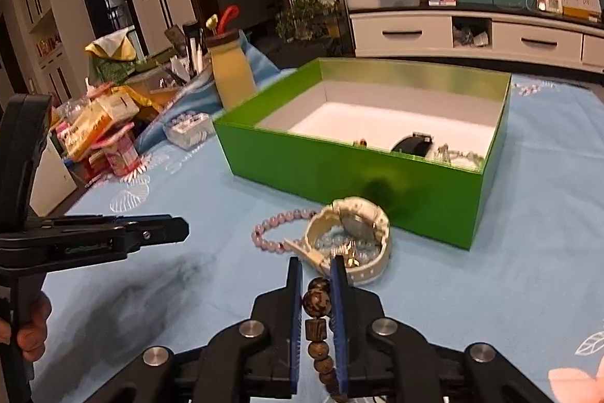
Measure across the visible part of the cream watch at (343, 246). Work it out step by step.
Physical span: about 6.2 cm
Edge pixels: (317, 270), (384, 212)
Span in pixels = sqrt((384 - 317)^2 + (270 - 212)^2) = 89 px
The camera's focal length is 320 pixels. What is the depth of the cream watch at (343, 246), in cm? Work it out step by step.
Distance from the camera = focal length * physical span / span in pixels = 320 * 6.2 / 89 = 22.3 cm
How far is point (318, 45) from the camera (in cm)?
177.7
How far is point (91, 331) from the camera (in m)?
0.210
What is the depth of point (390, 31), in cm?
167.2
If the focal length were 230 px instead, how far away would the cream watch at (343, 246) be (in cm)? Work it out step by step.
Distance from the camera = focal length * physical span / span in pixels = 230 * 6.2 / 89 = 16.0 cm
